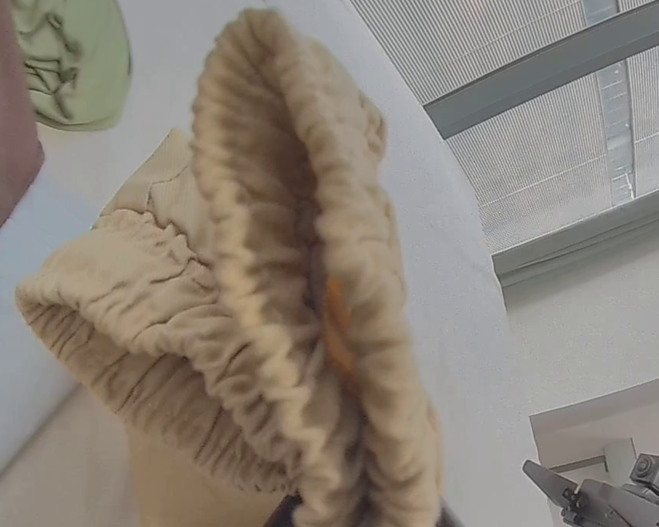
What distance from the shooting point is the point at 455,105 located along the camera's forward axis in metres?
1.42

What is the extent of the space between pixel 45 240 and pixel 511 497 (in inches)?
32.75

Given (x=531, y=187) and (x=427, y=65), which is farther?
(x=531, y=187)

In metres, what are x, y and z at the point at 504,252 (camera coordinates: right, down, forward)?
(0.930, -0.058, 2.021)

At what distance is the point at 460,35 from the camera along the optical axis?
4.046 ft

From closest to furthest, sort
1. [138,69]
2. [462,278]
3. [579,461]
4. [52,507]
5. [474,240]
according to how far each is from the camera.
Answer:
[52,507] < [138,69] < [462,278] < [474,240] < [579,461]

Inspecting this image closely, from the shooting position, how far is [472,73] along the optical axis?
136.5 centimetres

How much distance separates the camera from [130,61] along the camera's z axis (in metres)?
0.23

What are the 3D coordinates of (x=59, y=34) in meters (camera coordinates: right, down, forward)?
(-0.148, -0.123, 0.176)

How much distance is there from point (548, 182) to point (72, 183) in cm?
192.7

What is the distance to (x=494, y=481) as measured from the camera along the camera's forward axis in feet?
1.95

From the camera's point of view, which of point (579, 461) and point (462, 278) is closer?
point (462, 278)

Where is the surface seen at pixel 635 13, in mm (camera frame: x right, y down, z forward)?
(1093, -912, 1061)

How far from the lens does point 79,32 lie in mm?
185

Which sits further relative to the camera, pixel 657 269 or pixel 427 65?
pixel 657 269

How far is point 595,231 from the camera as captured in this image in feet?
5.79

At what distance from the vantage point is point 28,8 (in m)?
0.16

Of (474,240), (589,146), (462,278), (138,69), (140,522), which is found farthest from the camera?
(589,146)

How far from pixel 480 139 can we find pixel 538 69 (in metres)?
0.36

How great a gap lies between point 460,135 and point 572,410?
5.114ft

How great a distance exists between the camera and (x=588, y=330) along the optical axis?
179.3cm

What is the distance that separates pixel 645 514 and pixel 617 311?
193.3 cm

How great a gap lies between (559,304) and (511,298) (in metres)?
0.26
